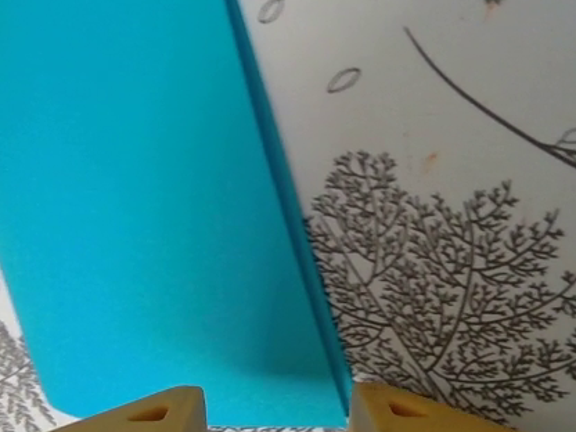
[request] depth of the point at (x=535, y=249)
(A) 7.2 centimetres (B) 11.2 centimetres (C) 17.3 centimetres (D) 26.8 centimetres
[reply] (A) 7.2 centimetres
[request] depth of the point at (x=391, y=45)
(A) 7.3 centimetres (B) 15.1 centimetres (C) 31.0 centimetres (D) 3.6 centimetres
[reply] (A) 7.3 centimetres
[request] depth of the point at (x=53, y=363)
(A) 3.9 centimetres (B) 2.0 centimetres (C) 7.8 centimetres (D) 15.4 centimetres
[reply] (D) 15.4 centimetres
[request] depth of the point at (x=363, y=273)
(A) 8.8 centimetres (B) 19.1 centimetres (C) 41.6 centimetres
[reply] (A) 8.8 centimetres
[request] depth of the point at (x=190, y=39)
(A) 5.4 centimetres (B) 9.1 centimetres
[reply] (B) 9.1 centimetres
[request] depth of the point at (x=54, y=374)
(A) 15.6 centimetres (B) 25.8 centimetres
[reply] (A) 15.6 centimetres
